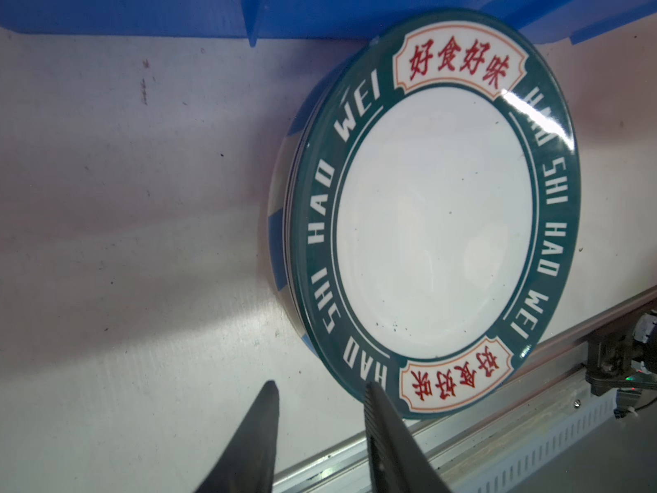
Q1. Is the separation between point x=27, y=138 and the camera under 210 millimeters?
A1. yes

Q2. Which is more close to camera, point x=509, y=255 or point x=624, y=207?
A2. point x=509, y=255

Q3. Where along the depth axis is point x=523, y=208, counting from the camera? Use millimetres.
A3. 191

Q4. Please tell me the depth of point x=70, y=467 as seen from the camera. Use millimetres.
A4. 131

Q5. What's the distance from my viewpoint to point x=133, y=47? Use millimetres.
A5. 117

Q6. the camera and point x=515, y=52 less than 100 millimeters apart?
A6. no

